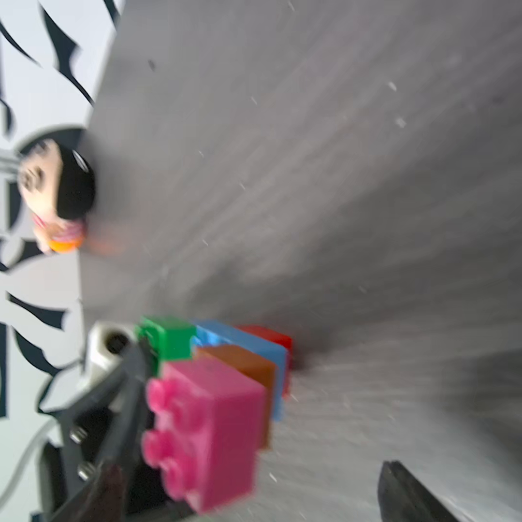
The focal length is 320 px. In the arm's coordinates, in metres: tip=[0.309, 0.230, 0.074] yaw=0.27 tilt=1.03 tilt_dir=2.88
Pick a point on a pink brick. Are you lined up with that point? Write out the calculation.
Pink brick: at (209, 431)
Where the gripper would land, going straight down: (383, 429)
Gap right in the picture: about -0.004 m
Gap up in the picture: about 0.015 m
Picture right, in the arm's axes = (cos(yaw), sin(yaw)) = (cos(0.27), sin(0.27)) = (0.964, 0.267)
Picture up, in the arm's axes = (-sin(yaw), cos(yaw)) = (-0.267, 0.964)
Move = gap right * picture right + gap up * picture up = -0.004 * (0.964, 0.267) + 0.015 * (-0.267, 0.964) = (-0.008, 0.013) m
Target = tip + move = (0.309, 0.230) + (-0.008, 0.013) = (0.301, 0.243) m
Length of the move = sqrt((-0.008)^2 + 0.013^2) = 0.015 m
Lined up (within 0.02 m)? 0.015 < 0.02, so yes
